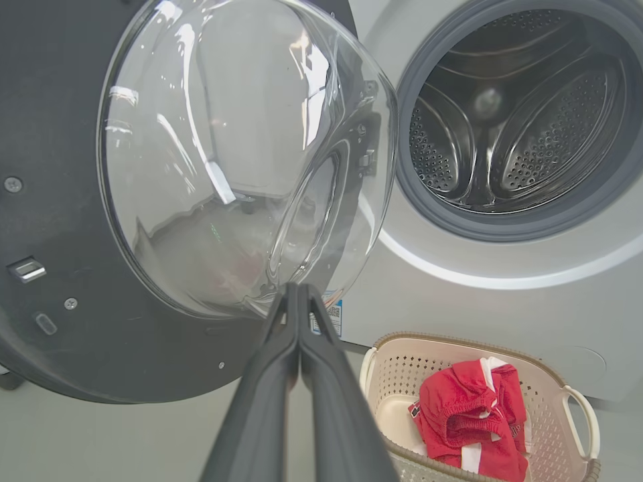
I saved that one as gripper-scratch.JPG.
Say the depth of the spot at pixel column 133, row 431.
44.4 centimetres

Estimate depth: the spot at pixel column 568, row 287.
53.2 centimetres

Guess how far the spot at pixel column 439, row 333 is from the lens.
57.9 centimetres

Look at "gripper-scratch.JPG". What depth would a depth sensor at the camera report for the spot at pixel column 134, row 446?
42.7 centimetres

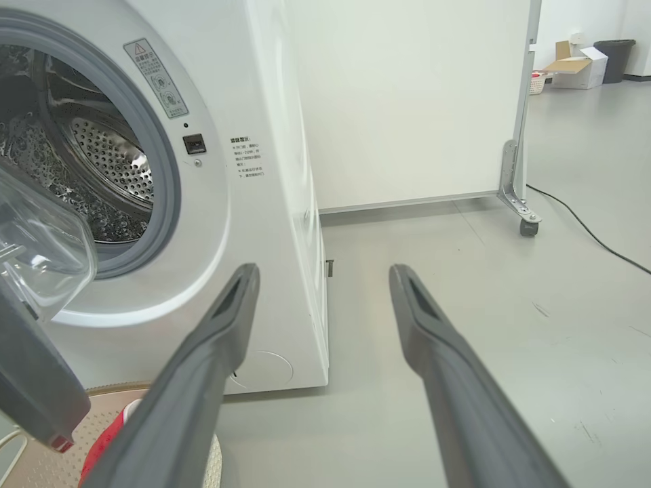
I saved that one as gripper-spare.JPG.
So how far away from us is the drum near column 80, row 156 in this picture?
73.3 centimetres

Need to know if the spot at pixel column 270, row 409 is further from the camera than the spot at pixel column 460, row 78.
no

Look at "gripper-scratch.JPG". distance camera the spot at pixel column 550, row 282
53.7 centimetres

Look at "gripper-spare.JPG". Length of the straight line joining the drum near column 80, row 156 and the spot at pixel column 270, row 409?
69.5 centimetres

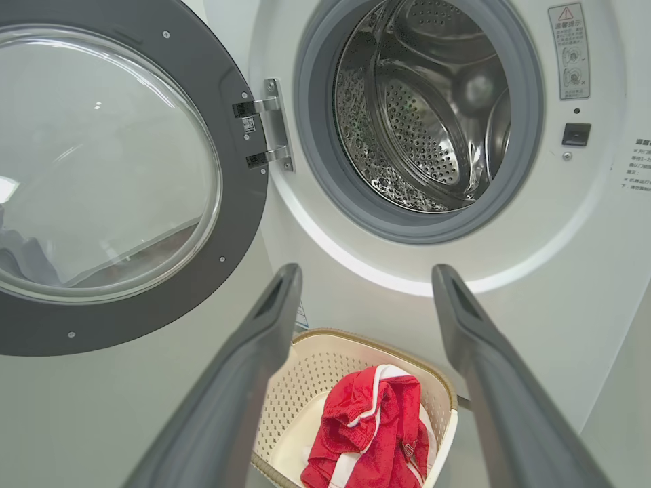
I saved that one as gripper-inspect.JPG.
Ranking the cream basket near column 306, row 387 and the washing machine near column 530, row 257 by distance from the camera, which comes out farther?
the cream basket

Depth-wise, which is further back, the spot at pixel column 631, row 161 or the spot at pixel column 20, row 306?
the spot at pixel column 20, row 306

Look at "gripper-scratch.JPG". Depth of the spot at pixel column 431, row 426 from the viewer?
49.8 centimetres

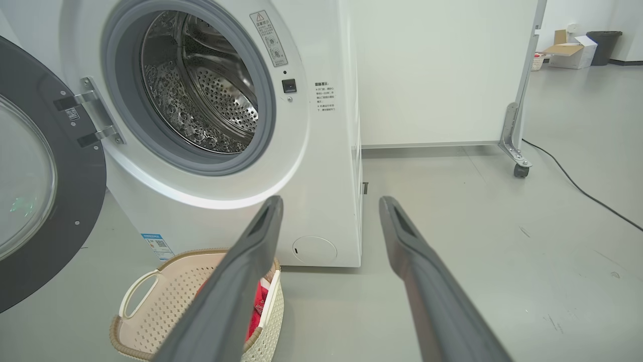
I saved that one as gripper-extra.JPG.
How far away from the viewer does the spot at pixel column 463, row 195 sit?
84.9 centimetres

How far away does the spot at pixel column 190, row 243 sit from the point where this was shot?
64.6 centimetres

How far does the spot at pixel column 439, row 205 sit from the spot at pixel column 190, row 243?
77.6 centimetres

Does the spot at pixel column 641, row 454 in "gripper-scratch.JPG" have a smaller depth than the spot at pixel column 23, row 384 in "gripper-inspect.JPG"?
yes

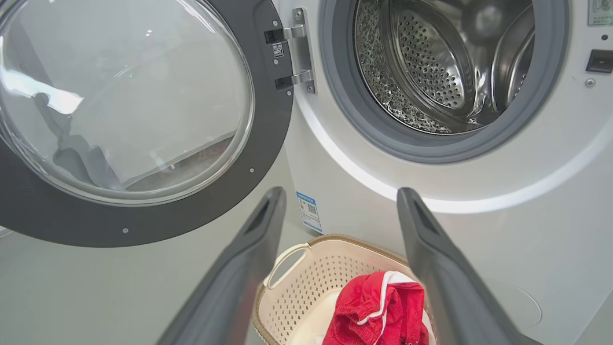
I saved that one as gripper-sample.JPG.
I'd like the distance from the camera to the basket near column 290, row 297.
50.9 centimetres

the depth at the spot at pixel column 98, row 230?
37.2 centimetres

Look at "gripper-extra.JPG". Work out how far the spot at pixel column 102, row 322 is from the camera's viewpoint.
60.1 centimetres

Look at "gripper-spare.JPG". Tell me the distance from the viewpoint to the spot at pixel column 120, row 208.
73.7 centimetres

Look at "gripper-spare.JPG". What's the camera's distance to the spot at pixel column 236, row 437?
54.0 centimetres

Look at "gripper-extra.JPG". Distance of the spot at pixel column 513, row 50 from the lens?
79.0 centimetres

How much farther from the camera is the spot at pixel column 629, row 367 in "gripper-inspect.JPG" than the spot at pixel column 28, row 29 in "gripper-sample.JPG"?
25.9 centimetres

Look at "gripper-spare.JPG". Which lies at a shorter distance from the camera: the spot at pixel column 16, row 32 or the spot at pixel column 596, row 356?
the spot at pixel column 16, row 32

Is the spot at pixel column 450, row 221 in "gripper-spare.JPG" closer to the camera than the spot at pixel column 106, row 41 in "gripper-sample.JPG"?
no

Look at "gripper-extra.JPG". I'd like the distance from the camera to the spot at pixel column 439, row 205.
82.6 centimetres

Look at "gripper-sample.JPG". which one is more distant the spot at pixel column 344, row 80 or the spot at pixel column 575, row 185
the spot at pixel column 344, row 80

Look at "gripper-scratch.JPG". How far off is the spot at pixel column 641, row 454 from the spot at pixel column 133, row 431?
87.9 centimetres

